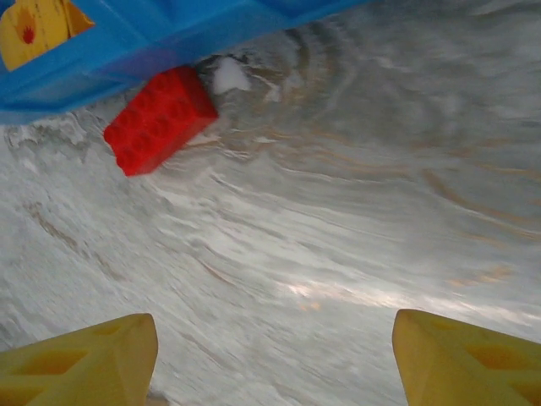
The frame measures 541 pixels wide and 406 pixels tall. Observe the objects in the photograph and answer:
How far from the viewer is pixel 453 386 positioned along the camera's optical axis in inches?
2.54

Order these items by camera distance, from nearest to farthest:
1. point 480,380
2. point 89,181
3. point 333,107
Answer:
point 480,380, point 333,107, point 89,181

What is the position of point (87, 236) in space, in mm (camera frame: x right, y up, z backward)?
(-140, -25, -250)

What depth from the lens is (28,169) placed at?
268 mm

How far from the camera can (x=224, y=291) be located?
200mm

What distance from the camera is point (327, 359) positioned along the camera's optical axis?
0.582ft

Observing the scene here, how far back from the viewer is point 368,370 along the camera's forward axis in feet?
0.551

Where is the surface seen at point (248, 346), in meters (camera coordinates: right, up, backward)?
(-0.014, -0.087, -0.201)

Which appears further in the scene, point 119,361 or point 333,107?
point 333,107

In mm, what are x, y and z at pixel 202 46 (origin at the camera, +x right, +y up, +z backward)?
(-29, 66, -138)

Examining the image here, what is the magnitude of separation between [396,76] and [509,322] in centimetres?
11.2

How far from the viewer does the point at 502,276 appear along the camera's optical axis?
133mm

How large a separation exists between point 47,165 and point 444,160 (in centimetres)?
27.3

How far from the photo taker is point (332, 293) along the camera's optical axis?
168 millimetres

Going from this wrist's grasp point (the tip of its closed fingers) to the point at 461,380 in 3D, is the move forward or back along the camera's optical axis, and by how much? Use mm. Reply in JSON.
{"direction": "back", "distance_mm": 31}

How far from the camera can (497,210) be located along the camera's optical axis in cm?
13.0

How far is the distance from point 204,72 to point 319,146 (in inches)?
2.98

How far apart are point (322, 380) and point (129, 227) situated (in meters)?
0.156

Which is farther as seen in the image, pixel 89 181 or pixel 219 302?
pixel 89 181

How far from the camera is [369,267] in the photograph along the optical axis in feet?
0.516

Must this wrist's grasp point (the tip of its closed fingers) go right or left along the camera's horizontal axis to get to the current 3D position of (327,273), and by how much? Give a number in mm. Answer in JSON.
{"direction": "right", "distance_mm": 27}

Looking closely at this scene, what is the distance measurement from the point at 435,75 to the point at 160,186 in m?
0.160

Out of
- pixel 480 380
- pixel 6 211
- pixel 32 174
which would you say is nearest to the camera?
pixel 480 380

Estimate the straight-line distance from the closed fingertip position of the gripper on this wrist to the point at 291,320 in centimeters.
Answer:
9.5

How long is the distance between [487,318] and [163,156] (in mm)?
179

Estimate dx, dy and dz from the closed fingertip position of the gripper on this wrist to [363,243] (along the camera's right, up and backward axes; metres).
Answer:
(0.042, 0.017, -0.063)

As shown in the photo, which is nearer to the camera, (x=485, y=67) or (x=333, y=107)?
(x=485, y=67)
